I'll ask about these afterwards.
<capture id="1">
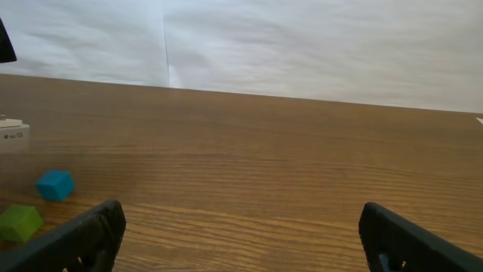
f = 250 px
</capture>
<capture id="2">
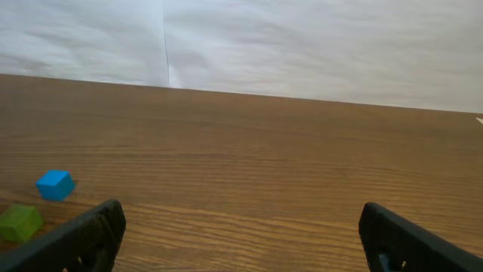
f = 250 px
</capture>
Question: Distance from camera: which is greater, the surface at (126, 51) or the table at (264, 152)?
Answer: the surface at (126, 51)

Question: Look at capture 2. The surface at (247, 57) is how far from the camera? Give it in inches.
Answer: 23.2 in

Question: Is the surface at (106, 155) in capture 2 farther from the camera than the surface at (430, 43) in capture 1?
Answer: no

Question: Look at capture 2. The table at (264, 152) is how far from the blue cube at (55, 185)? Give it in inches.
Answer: 11.8 in

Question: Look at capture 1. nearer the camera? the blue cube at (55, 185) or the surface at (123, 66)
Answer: the blue cube at (55, 185)

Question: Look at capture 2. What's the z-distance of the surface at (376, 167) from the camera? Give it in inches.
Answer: 15.9 in

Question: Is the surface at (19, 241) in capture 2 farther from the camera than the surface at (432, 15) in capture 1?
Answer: no

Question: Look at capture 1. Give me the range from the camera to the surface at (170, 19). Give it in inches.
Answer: 21.9 in

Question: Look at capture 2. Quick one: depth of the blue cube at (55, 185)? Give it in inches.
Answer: 12.0 in

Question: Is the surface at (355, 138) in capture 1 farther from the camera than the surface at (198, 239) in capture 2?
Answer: yes

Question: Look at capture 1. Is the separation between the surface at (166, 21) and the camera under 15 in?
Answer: no

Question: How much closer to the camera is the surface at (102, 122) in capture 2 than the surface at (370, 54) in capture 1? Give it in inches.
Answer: 2.9 in

